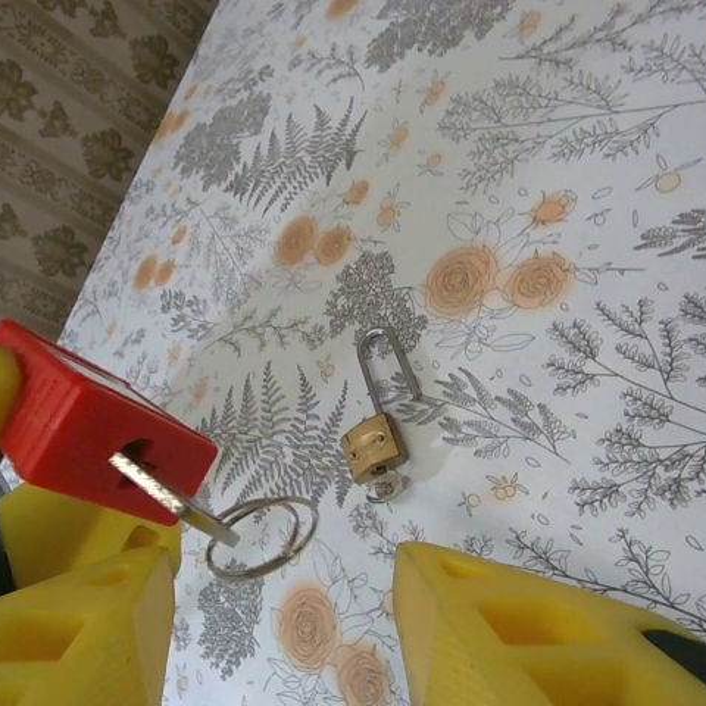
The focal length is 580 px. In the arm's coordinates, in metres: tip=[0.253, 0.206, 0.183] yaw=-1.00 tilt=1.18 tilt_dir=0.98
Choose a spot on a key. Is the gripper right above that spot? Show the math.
Key: pixel (162, 500)
Going straight down, the gripper lands at: (622, 644)
Error right in the picture: about -0.022 m
Error up in the picture: about 0.015 m
Picture right, in the arm's axes = (cos(yaw), sin(yaw)) = (cos(-1.00), sin(-1.00)) = (0.540, -0.841)
Picture up, in the arm's axes = (-sin(yaw), cos(yaw)) = (0.841, 0.540)
Move = error right * picture right + error up * picture up = -0.022 * (0.540, -0.841) + 0.015 * (0.841, 0.540) = (0.001, 0.027) m
Target = tip + move = (0.253, 0.206) + (0.001, 0.027) = (0.254, 0.233) m
Distance to move = sqrt(0.001^2 + 0.027^2) = 0.027 m
Lined up (within 0.02 m)? 0.027 >= 0.02, so no
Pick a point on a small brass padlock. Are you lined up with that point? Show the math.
Small brass padlock: pixel (378, 439)
Going straight down, the gripper lands at: (622, 644)
Error right in the picture: about -0.079 m
Error up in the picture: about 0.098 m
Picture right, in the arm's axes = (cos(yaw), sin(yaw)) = (cos(-1.00), sin(-1.00)) = (0.540, -0.841)
Picture up, in the arm's axes = (-sin(yaw), cos(yaw)) = (0.841, 0.540)
Move = error right * picture right + error up * picture up = -0.079 * (0.540, -0.841) + 0.098 * (0.841, 0.540) = (0.040, 0.119) m
Target = tip + move = (0.253, 0.206) + (0.040, 0.119) = (0.293, 0.325) m
Distance to move = sqrt(0.040^2 + 0.119^2) = 0.126 m
Lined up (within 0.02 m)? 0.126 >= 0.02, so no
